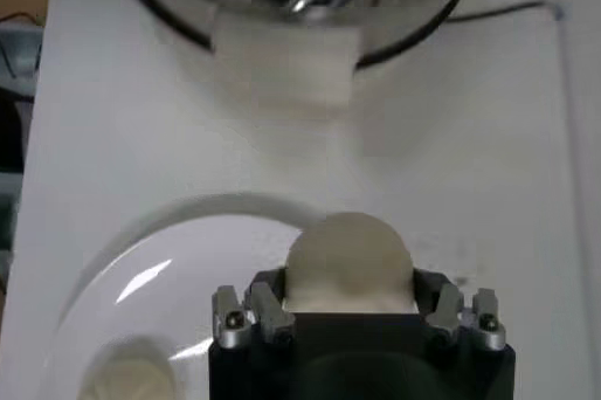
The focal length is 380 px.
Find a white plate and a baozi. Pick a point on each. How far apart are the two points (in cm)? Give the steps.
White plate: pixel (91, 309), depth ≈ 34.2 cm
Baozi: pixel (347, 263), depth ≈ 22.0 cm
Difference in the image plane ≈ 23.5 cm
Depth difference = 34.2 - 22.0 = 12.2 cm
Total distance = √(difference in the image plane² + depth difference²) = √(23.5² + 12.2²) = 26.5 cm
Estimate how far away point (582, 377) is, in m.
0.42
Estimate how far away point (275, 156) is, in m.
0.41
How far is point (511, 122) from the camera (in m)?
0.45
